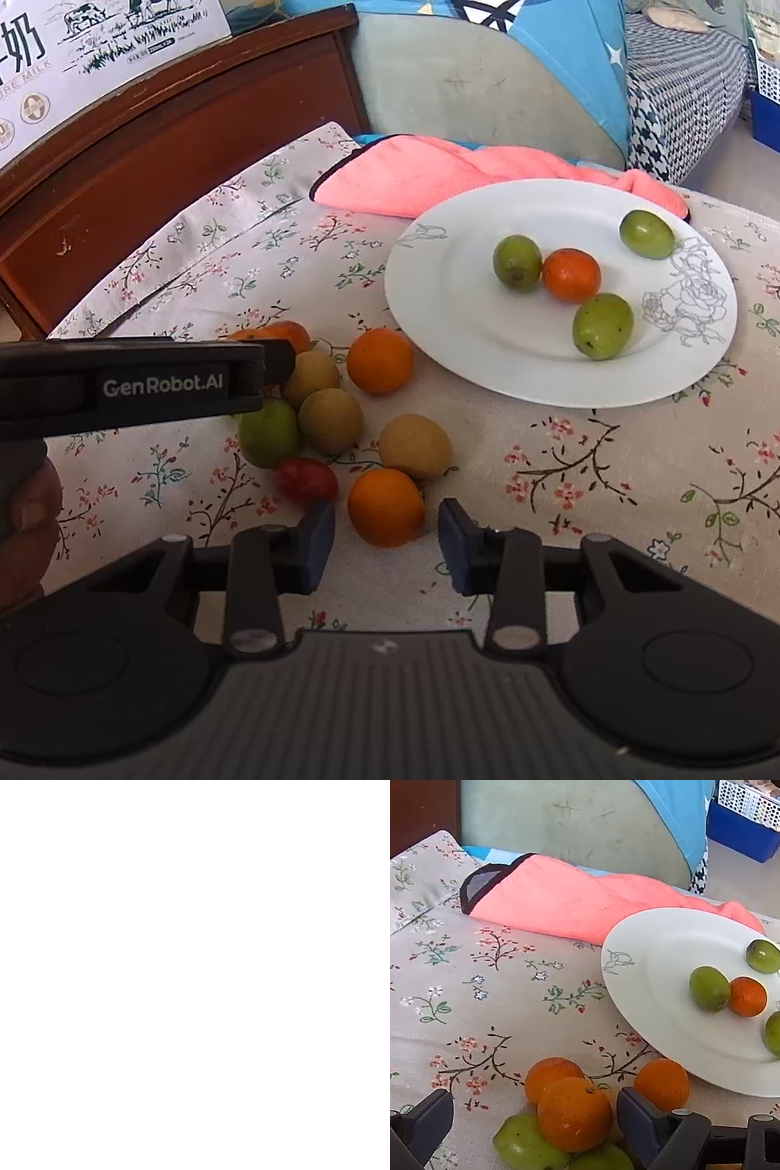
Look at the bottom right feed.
Operator: Which is more close to camera, pixel (772, 1005) or pixel (727, 863)?
Robot: Pixel (772, 1005)
Operator: distance camera pixel (609, 1094)
Robot: About 0.179 meters
Operator: what depth is pixel (549, 935) at
Robot: About 0.311 meters
Operator: distance from camera to pixel (540, 918)?
Robot: About 0.306 meters
Operator: Give me the range from the camera to pixel (523, 935).
Robot: About 0.311 meters
